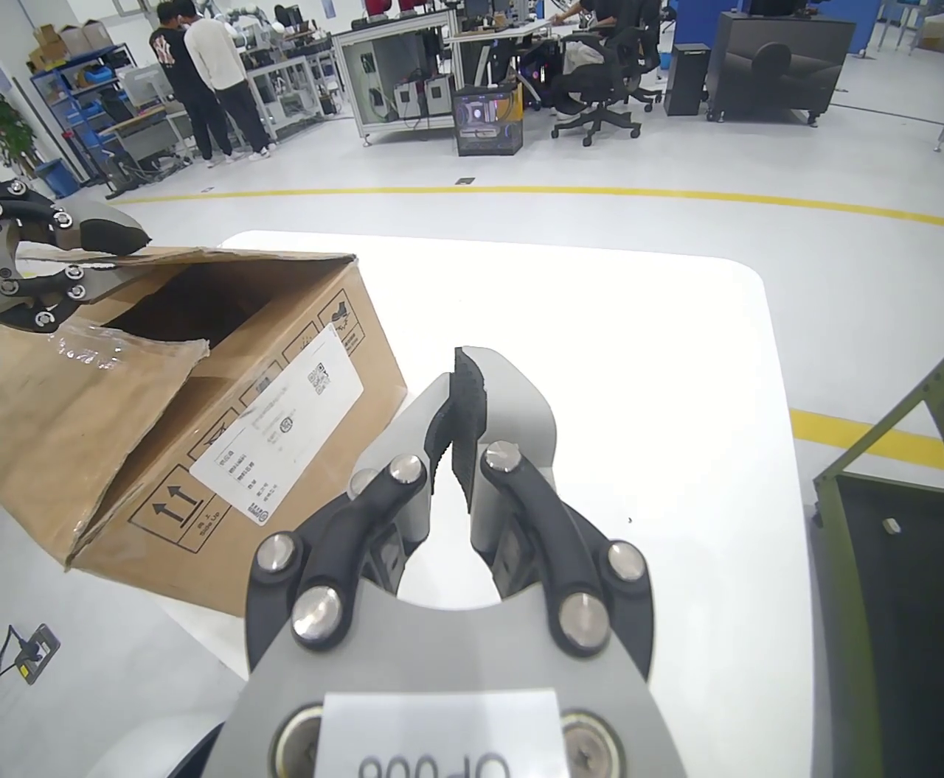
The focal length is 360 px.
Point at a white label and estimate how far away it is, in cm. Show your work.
Position in the image: (257, 460)
Opposite edges: (225, 499), (342, 343)
Span in the image = sqrt((342 - 225)**2 + (499 - 343)**2) = 195 px
Real span ~ 12.4 cm
Distance from the camera = focal length * real span / span in the image = 360 * 12.4 / 195 = 22.9 cm
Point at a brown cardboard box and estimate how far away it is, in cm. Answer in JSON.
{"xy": [109, 414], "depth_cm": 16.6}
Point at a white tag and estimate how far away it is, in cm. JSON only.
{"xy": [490, 733], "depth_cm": 4.4}
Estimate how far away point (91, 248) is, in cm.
22.2
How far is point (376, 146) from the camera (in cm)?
326.8
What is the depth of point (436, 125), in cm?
299.7
